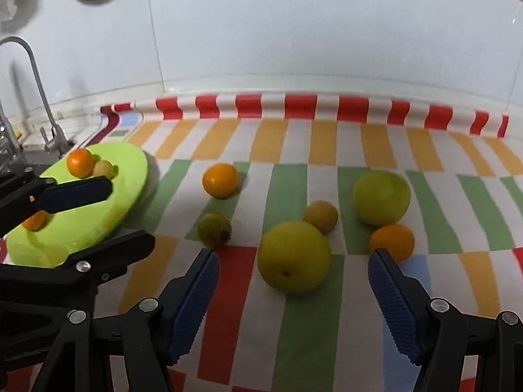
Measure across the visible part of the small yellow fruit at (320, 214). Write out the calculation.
Actual size ≈ 2.8 cm
Edge pixels: (308, 205), (336, 225)
Size in the image = √((336 - 308)² + (225 - 205)²) = 34 px
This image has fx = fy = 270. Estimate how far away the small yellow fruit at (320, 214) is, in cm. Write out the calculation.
Depth = focal length · actual size / size in the image = 270 · 2.8 / 34 = 22.2 cm
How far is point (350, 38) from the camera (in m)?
0.322
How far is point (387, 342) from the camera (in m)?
0.145
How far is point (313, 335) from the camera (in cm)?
15.3
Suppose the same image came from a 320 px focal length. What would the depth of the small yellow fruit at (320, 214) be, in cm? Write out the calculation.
Depth = focal length · actual size / size in the image = 320 · 2.8 / 34 = 26.4 cm
